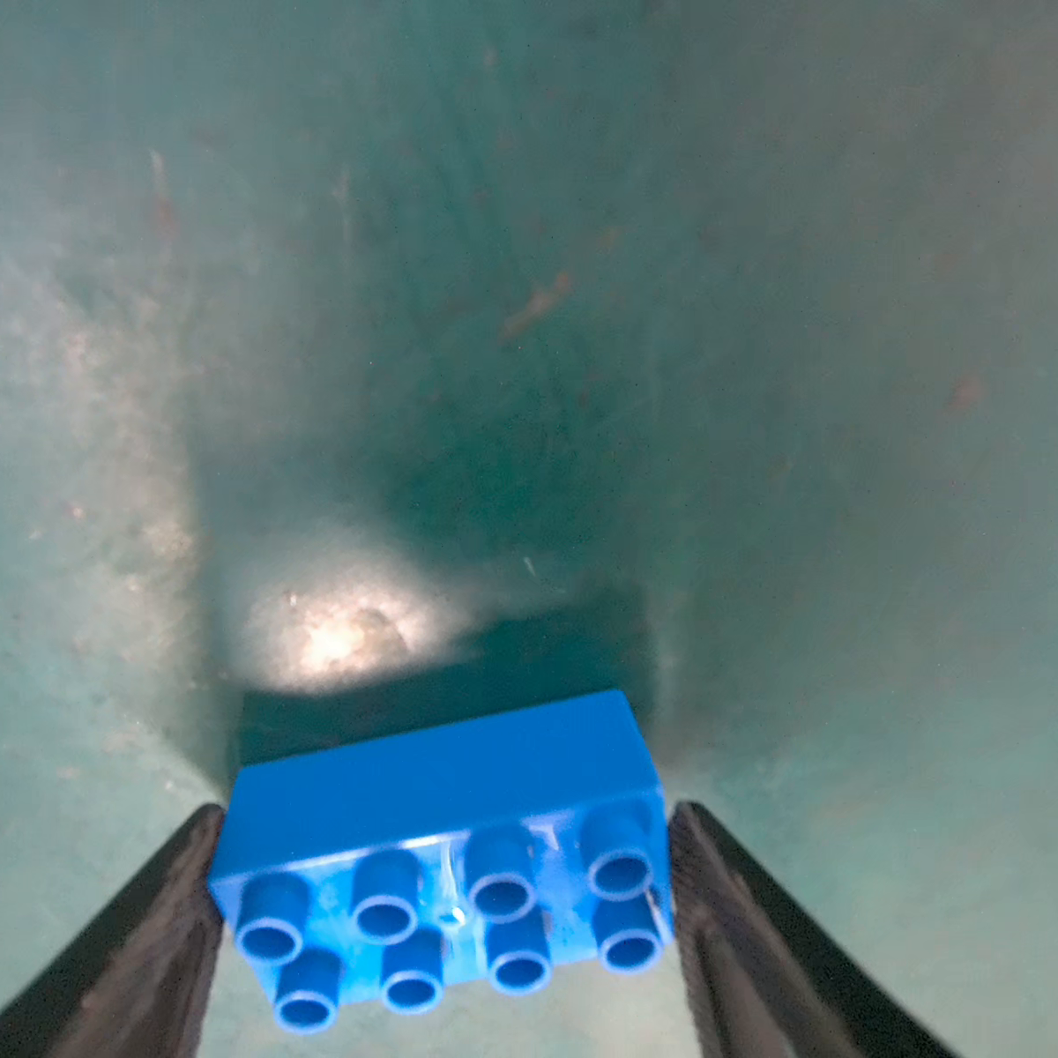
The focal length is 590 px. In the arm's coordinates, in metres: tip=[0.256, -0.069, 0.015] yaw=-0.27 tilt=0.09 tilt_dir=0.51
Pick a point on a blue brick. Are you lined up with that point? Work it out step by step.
Blue brick: at (436, 860)
Spot straight below the gripper: (449, 852)
Gap right in the image ~ -0.003 m
Gap up in the image ~ 0.016 m
Image right, in the arm's axes = (cos(yaw), sin(yaw)) = (cos(-0.27), sin(-0.27)) = (0.964, -0.267)
Image up, in the arm's axes = (-sin(yaw), cos(yaw)) = (0.267, 0.964)
Move = gap right * image right + gap up * image up = -0.003 * (0.964, -0.267) + 0.016 * (0.267, 0.964) = (0.001, 0.016) m
Target = tip + move = (0.256, -0.069) + (0.001, 0.016) = (0.257, -0.053) m
Length of the move = sqrt(0.001**2 + 0.016**2) = 0.016 m
Lined up (within 0.02 m)? 0.016 < 0.02, so yes
